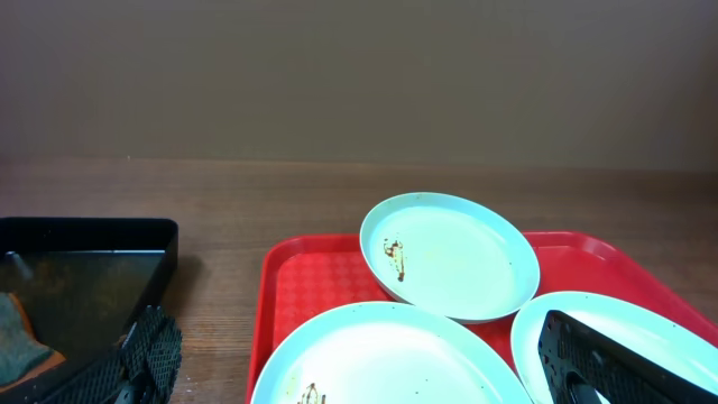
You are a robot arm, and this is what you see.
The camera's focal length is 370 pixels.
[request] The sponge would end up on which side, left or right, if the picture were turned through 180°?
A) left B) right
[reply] B
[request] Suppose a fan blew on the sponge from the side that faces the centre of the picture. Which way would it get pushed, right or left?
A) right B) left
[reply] B
